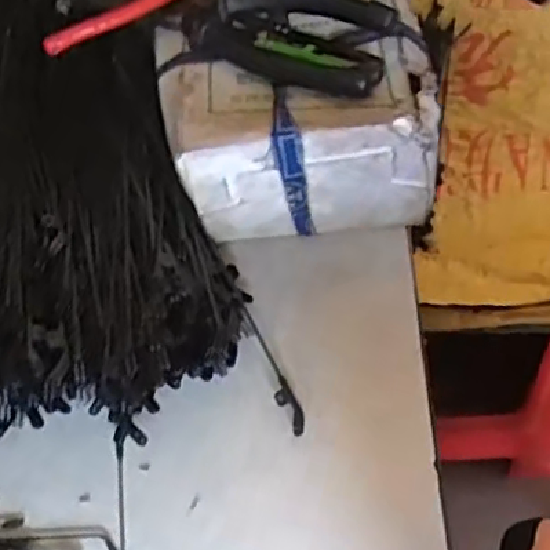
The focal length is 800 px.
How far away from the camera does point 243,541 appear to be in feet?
1.149

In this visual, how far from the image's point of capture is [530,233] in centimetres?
66.6

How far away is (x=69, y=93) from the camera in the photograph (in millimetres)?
395

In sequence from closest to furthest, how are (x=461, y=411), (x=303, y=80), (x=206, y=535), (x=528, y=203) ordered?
(x=206, y=535), (x=303, y=80), (x=528, y=203), (x=461, y=411)

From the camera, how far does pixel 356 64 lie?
0.397 meters

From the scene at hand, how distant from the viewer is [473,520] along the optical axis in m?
1.045

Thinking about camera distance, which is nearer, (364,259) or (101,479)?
(101,479)

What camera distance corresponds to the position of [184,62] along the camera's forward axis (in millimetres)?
408

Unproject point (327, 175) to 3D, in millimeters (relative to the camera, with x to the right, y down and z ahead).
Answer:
(25, -48, 381)

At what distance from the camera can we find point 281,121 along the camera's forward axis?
0.360 meters

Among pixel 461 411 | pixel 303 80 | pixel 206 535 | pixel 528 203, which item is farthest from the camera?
pixel 461 411

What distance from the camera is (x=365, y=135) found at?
35.9 centimetres

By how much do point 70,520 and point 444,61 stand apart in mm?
557

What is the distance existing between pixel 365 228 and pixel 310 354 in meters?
0.077

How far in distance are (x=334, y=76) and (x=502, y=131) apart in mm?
388

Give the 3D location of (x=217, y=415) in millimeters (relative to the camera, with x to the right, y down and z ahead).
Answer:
(-27, 65, 377)

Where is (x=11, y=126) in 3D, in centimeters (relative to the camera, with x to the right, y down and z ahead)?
(-12.4, -7.1, 38.4)

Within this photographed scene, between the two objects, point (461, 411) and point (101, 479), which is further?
point (461, 411)

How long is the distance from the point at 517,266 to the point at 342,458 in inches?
13.34

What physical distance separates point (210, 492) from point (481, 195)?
16.82 inches

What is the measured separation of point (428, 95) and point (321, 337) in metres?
0.128

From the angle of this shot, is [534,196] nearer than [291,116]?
No

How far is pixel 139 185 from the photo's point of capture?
381 millimetres
